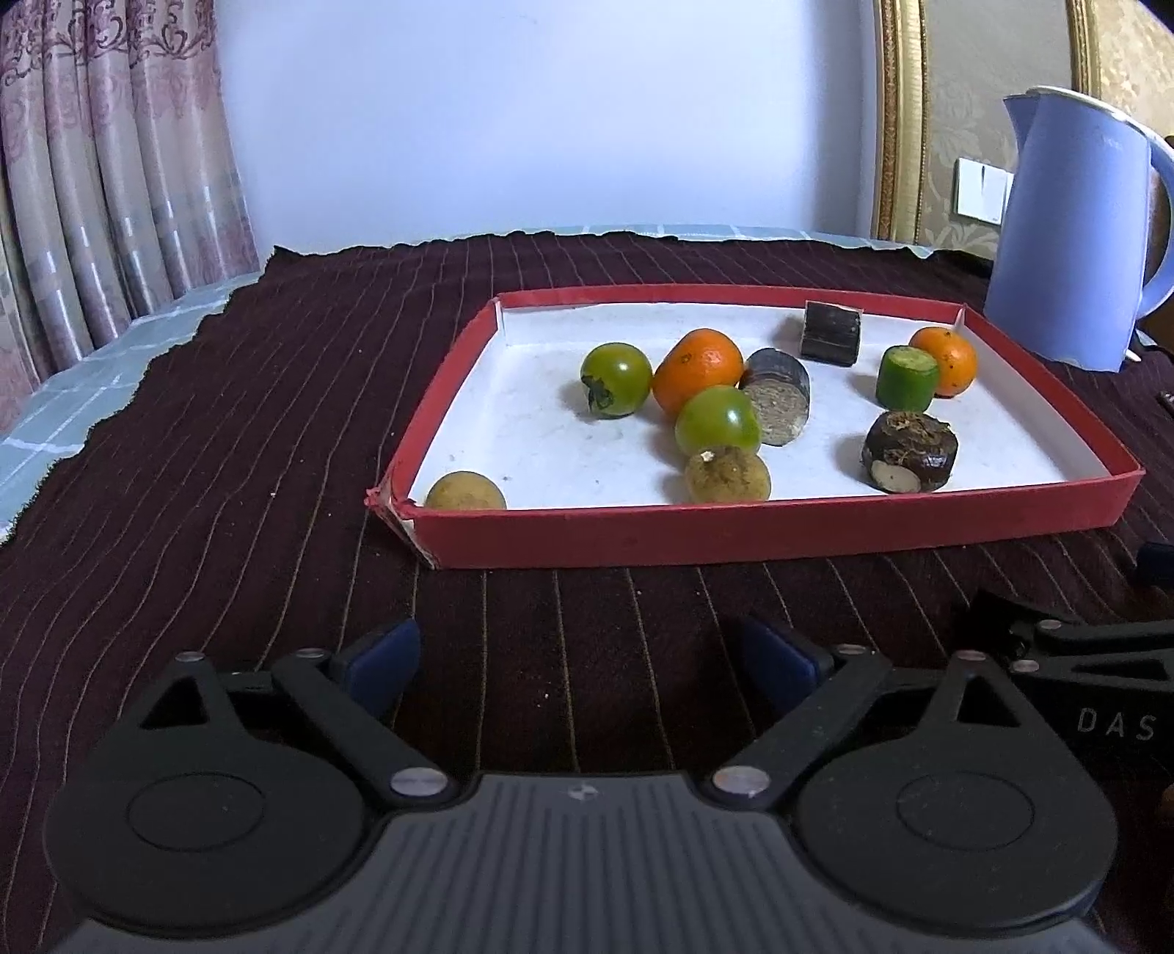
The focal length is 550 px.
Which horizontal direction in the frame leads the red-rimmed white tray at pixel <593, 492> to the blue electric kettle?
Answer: Right.
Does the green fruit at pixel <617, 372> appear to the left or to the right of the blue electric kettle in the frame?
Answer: Left.
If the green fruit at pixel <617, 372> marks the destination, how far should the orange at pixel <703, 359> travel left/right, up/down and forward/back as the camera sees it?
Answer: 3.6 cm to the left, then 0.3 cm down, then 1.5 cm forward.
